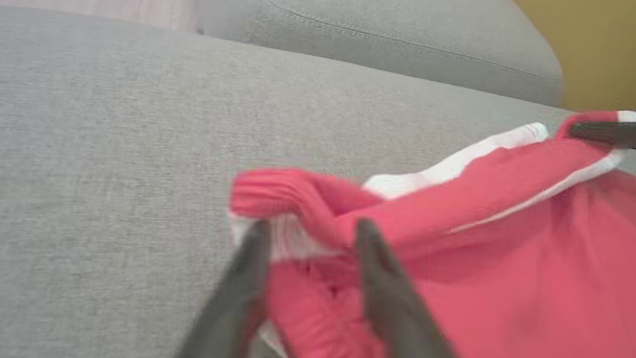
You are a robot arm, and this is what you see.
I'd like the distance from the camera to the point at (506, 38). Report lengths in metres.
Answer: 0.552 metres or so.
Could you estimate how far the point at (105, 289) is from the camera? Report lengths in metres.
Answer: I'd estimate 0.136 metres.
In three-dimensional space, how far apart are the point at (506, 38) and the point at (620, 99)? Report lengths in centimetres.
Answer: About 22.8 centimetres, straight-line.
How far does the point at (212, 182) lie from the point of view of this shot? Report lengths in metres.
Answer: 0.183 metres.
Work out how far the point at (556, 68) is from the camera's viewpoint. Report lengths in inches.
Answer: Looks like 23.6 inches.
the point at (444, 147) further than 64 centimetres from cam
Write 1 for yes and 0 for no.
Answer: 0
